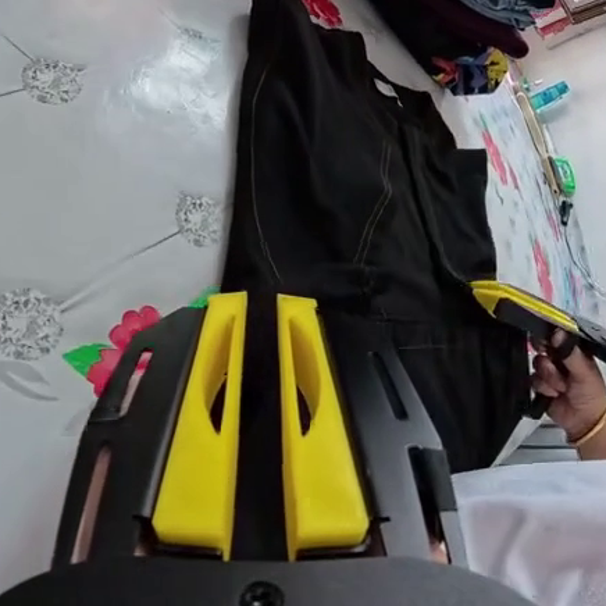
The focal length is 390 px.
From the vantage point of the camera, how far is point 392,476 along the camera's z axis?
0.235 feet

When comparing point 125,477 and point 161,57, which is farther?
point 161,57

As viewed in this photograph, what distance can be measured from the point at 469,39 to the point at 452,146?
20.0cm

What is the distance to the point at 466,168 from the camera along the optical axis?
49.5cm

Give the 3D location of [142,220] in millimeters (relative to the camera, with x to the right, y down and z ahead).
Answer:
(-84, -44, 192)

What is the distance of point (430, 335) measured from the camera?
0.37 meters

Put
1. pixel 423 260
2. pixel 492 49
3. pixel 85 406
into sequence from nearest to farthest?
pixel 85 406
pixel 423 260
pixel 492 49

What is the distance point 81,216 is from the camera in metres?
0.17

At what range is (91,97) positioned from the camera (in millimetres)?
178

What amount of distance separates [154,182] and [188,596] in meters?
0.20

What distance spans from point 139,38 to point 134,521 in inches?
10.44

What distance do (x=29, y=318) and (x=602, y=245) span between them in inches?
81.39

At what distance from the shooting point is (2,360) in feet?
0.44

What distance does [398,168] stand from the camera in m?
0.38

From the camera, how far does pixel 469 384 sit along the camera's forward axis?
41.1 centimetres

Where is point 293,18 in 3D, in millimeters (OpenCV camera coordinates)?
(-3, -215, 253)

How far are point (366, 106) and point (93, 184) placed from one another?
0.929 feet

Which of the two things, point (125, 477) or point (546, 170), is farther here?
point (546, 170)

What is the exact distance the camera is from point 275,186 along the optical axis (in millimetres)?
251

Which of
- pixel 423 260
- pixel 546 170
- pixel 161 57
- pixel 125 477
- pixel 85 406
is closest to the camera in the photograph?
pixel 125 477

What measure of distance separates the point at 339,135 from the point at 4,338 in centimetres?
27.6

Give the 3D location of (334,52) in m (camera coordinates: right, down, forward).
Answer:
(0.033, -0.238, 0.329)

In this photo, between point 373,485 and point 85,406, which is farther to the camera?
point 85,406
